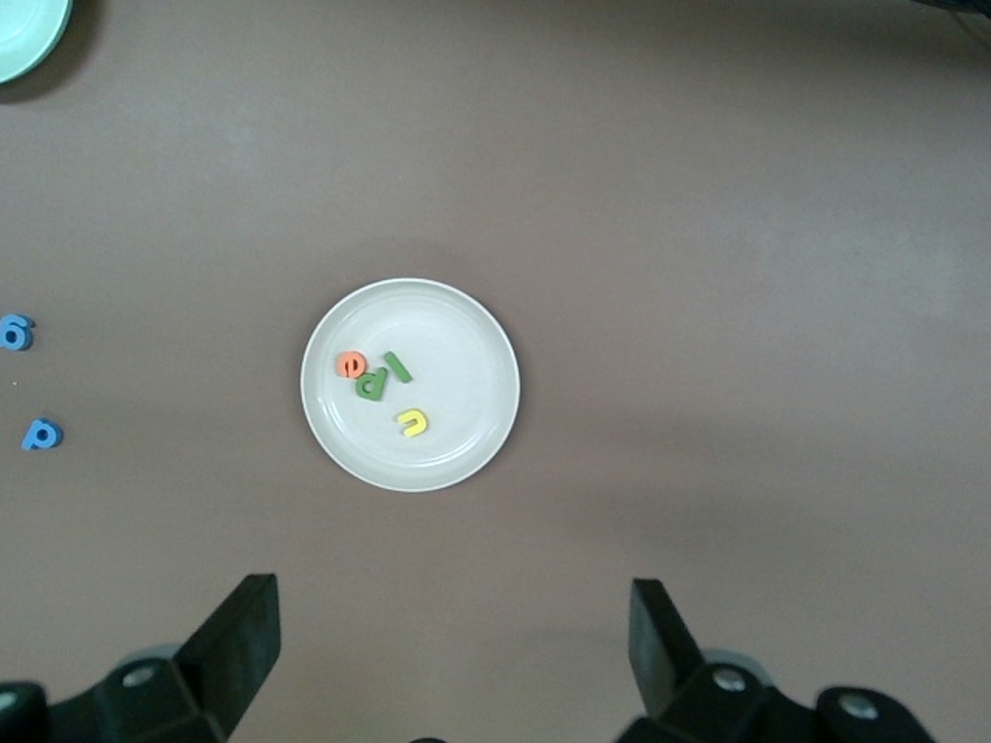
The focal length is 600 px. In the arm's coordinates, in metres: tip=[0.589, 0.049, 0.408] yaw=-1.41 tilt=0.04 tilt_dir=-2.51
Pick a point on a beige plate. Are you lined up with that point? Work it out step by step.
Beige plate: at (479, 434)
Where the gripper would land: (475, 371)
Offset right in the image ~ 0.003 m
Offset up in the image ~ -0.059 m
Image right, in the arm's axes = (cos(yaw), sin(yaw)) = (cos(-1.41), sin(-1.41)) = (0.160, -0.987)
Image up, in the arm's axes = (-sin(yaw), cos(yaw)) = (0.987, 0.160)
Move = offset right * image right + offset up * image up = 0.003 * (0.160, -0.987) + (-0.059) * (0.987, 0.160) = (-0.058, -0.012) m
Target = tip + move = (0.589, 0.049) + (-0.058, -0.012) = (0.531, 0.037) m
Length of the move = sqrt((-0.058)**2 + (-0.012)**2) = 0.059 m
Lined up (within 0.02 m)? 0.059 >= 0.02, so no
